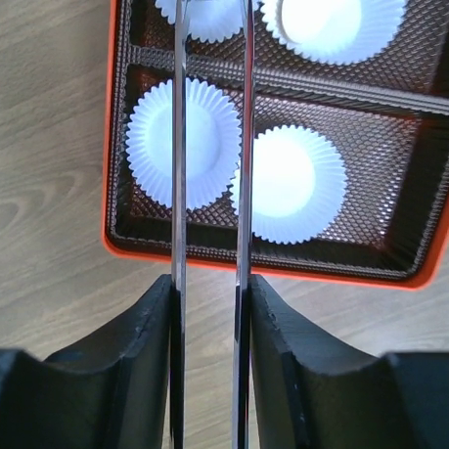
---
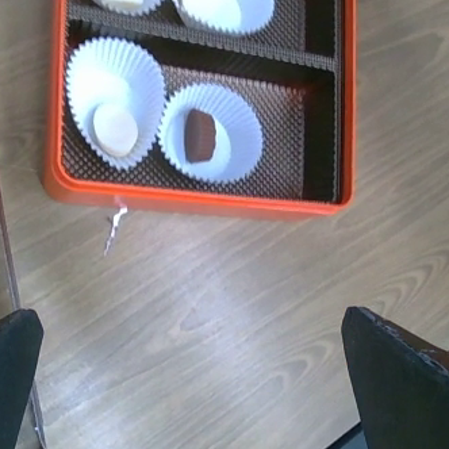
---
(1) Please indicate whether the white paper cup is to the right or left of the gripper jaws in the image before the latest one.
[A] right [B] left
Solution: [A]
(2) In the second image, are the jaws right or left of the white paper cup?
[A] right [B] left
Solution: [A]
